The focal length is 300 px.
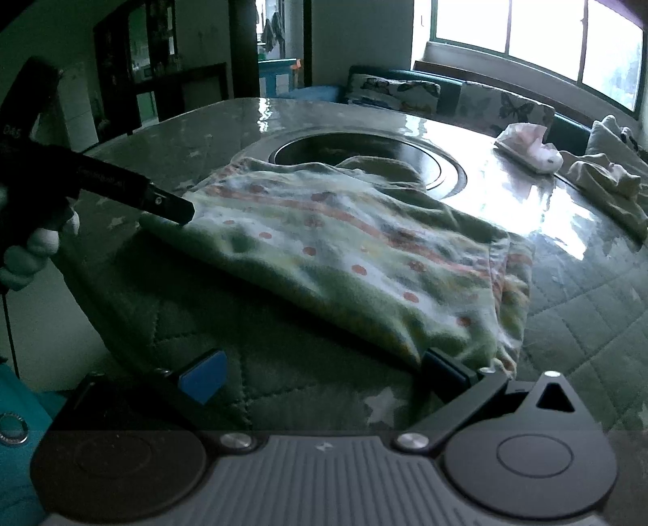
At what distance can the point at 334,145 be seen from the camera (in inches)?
17.02

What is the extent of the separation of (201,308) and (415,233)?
0.163 m

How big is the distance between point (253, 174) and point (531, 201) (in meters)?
0.346

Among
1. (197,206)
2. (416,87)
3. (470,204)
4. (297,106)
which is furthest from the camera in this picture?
(416,87)

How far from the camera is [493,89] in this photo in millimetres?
1327

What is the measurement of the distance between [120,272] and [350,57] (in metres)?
2.258

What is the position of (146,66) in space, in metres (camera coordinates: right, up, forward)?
(-2.257, 2.715, 2.599)

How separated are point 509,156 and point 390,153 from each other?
25.2 centimetres

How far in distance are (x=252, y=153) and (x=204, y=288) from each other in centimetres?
27.6

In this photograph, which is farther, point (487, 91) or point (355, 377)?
point (487, 91)

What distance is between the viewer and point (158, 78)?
246.9 centimetres

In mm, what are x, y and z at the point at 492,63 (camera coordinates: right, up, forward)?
(1384, 1779, 1697)

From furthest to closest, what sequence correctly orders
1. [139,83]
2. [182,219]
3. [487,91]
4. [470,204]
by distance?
[139,83] > [487,91] > [470,204] > [182,219]

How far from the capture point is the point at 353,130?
0.487 m

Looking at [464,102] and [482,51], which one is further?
[482,51]

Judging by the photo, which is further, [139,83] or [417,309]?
[139,83]

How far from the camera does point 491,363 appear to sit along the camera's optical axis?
5.36 inches

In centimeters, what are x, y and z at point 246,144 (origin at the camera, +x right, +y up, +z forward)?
(-12.1, 21.3, 43.0)

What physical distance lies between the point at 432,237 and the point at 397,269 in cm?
5.3

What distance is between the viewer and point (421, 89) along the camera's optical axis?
153.6 cm

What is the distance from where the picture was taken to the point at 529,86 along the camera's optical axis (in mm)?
1640

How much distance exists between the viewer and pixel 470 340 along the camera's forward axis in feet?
0.494

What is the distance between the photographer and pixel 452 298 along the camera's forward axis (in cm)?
17.4
